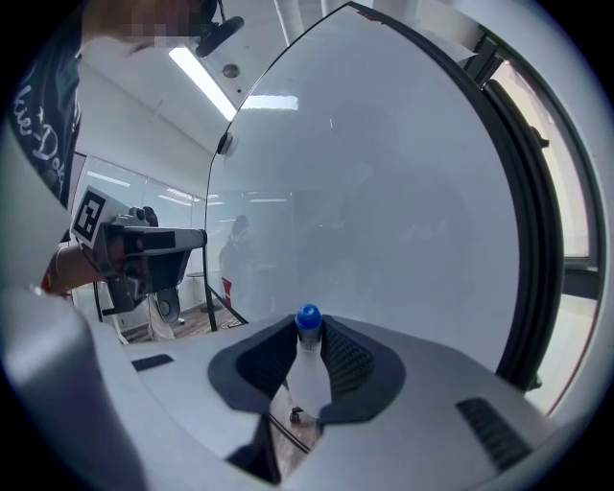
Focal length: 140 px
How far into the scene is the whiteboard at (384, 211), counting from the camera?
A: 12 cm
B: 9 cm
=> A
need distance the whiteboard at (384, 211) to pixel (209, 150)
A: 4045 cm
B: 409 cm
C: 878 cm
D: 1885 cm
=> B
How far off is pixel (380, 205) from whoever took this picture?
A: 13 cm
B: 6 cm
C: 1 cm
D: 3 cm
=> A
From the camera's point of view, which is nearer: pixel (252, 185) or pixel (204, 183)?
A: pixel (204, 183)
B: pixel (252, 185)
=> B
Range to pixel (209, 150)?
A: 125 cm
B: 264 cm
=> B
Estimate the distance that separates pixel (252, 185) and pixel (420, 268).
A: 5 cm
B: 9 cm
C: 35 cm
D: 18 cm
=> C
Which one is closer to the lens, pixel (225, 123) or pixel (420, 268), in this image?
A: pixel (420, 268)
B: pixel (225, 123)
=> A
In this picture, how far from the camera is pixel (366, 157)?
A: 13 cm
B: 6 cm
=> A
